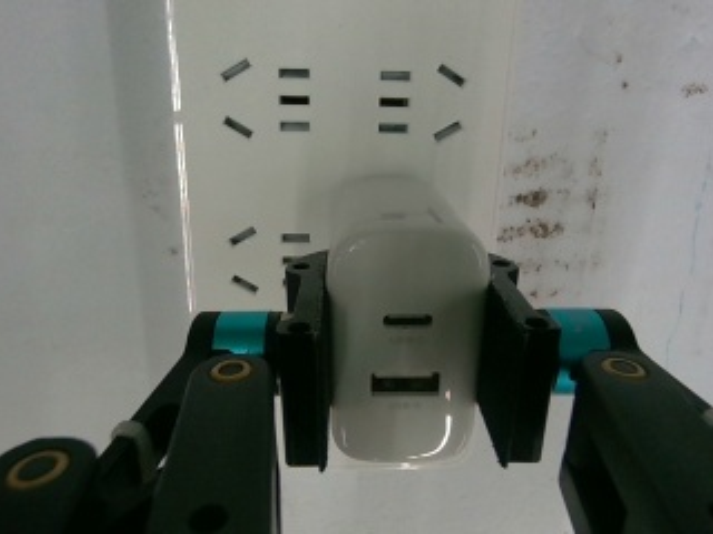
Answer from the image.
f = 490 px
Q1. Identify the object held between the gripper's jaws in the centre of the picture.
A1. It is a white charger with two USB ports.

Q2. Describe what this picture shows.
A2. A black robotic gripper holds a white charger with two ports above a white power strip on a pale, stained surface.

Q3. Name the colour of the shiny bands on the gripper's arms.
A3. Teal

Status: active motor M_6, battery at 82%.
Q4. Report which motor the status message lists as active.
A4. M_6

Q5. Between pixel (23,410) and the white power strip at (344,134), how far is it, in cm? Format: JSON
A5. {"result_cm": 15.3}

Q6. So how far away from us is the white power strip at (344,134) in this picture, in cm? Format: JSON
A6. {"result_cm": 12.4}

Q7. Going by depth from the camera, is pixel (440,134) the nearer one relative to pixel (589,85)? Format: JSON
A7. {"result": true}

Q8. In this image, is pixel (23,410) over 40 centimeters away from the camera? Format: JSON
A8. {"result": false}

